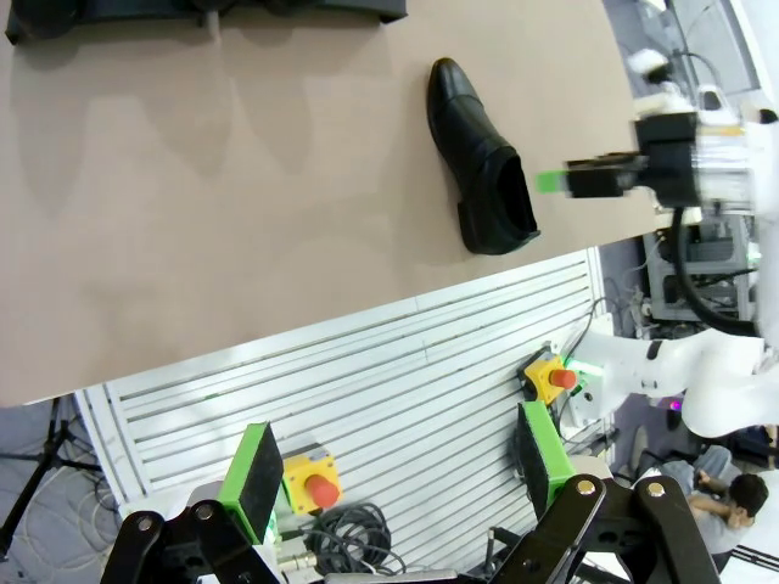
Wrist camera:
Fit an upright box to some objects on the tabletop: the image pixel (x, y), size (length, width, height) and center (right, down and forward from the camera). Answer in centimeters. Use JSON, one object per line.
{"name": "black leather shoe", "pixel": [496, 215], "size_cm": [26.4, 7.2, 8.7], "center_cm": [11.1, -17.9, 54.2]}

